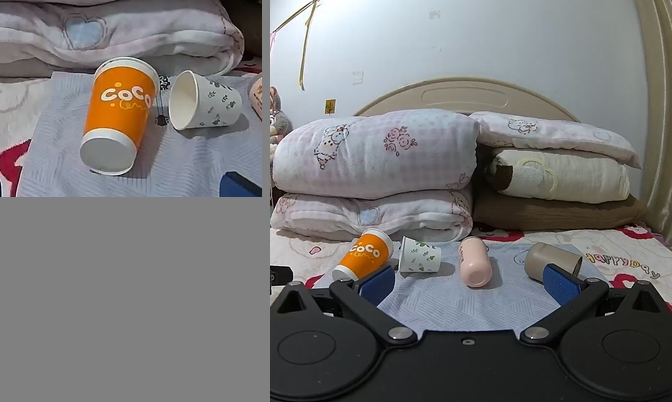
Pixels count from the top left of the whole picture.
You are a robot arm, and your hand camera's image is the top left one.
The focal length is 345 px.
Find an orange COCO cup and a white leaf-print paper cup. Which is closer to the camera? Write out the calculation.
Orange COCO cup: pixel (119, 114), depth ≈ 36.5 cm
White leaf-print paper cup: pixel (206, 101), depth ≈ 40.2 cm
Comparison: 36.5 < 40.2
Answer: orange COCO cup
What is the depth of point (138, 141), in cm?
36.8
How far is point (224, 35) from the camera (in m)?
0.536
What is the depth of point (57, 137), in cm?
42.5
